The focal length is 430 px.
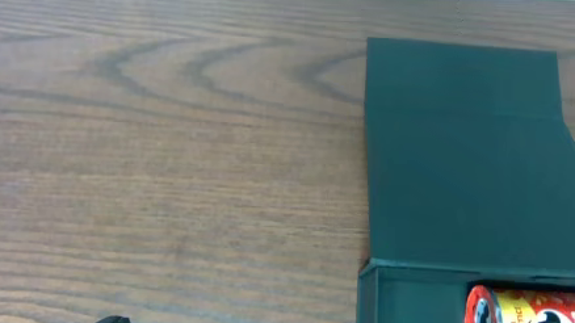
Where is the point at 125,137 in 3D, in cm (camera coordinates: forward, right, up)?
(42.3, -15.2, 2.2)

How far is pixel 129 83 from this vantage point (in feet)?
1.448

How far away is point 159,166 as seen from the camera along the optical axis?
41.1cm

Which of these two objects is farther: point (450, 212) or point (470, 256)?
point (450, 212)

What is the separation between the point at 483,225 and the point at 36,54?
45.2 cm

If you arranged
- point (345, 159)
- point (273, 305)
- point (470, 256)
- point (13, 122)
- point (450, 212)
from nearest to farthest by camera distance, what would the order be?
1. point (470, 256)
2. point (450, 212)
3. point (273, 305)
4. point (345, 159)
5. point (13, 122)

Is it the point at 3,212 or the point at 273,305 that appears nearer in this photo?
the point at 273,305

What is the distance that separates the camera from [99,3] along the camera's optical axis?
47.4 cm

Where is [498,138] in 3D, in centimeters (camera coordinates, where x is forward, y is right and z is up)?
(38.1, 19.6, 2.2)

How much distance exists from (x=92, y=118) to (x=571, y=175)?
0.444 m

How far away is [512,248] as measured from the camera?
29.6cm

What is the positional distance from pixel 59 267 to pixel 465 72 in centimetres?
42.3

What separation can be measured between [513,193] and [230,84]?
0.281 m

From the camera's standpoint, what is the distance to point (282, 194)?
39.6 centimetres

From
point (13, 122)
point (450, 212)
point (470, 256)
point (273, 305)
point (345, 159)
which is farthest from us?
point (13, 122)

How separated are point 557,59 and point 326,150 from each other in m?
0.264

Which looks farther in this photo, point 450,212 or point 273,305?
point 273,305

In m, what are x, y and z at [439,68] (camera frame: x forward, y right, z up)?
(0.428, 0.155, 0.094)

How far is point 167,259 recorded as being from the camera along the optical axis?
382 mm

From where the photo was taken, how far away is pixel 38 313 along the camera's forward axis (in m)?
0.373

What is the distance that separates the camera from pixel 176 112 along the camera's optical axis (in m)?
0.428

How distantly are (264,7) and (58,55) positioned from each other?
0.212m

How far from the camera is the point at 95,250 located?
38.8 centimetres
